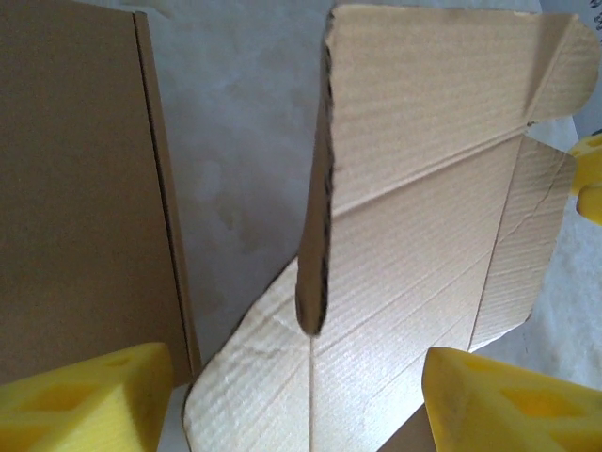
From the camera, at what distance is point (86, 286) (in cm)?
12.9

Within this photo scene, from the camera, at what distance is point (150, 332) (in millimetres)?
139

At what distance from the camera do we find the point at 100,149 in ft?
0.450

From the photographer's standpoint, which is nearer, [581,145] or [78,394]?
[78,394]

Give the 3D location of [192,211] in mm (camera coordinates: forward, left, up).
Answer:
(207, 57, 10)

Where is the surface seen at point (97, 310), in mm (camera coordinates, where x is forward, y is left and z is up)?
(130, 70, -29)

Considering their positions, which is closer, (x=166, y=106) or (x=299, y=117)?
(x=166, y=106)

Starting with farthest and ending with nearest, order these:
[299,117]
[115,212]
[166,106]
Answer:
[299,117], [166,106], [115,212]

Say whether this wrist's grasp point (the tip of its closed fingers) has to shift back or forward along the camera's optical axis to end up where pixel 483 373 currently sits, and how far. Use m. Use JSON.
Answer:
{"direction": "back", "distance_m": 0.019}

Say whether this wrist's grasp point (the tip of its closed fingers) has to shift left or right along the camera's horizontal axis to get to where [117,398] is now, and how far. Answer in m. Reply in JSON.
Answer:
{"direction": "left", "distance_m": 0.034}

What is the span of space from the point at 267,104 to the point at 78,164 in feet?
0.461

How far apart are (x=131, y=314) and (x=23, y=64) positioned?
0.095m

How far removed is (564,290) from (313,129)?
41.2 centimetres

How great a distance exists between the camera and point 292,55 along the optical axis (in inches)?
10.32

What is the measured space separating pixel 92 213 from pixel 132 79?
0.056 meters

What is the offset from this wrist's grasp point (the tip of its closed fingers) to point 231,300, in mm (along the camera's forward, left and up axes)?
(120, 37, -7)

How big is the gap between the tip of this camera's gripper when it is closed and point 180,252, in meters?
0.077

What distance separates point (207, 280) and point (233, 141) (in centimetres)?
8.5

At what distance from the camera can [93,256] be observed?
0.131 meters

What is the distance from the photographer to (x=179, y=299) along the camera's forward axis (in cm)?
14.8

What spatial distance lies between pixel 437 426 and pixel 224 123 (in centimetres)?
19.3

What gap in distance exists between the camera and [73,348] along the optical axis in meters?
0.124

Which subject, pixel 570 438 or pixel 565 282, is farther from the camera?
pixel 565 282

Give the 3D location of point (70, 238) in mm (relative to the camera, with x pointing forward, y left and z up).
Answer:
(128, 78, -3)

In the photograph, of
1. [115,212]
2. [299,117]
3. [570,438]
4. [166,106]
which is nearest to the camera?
[570,438]

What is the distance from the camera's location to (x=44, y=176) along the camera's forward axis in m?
0.126

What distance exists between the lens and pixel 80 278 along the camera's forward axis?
128 millimetres
